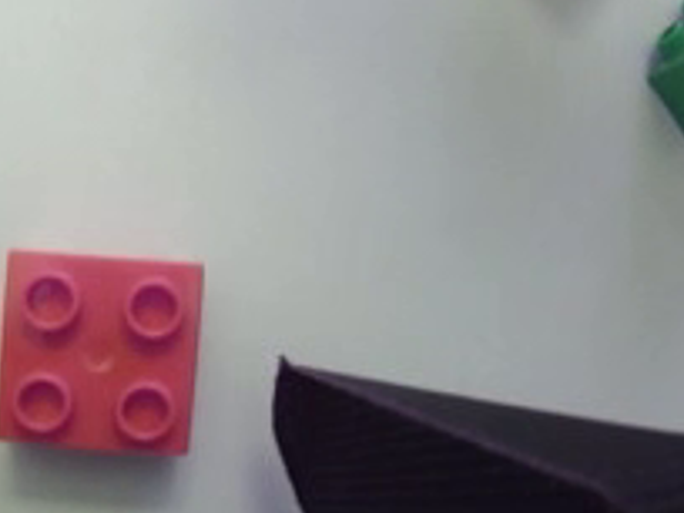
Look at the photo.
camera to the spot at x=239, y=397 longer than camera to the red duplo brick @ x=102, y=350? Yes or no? yes
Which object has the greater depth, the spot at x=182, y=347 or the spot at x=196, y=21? the spot at x=196, y=21
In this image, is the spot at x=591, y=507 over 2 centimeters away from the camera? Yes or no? yes
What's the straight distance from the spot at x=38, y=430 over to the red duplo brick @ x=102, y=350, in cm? about 1.6 centimeters
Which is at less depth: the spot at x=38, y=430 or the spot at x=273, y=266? the spot at x=38, y=430
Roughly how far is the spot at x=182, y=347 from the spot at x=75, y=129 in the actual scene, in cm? about 4.7 centimeters
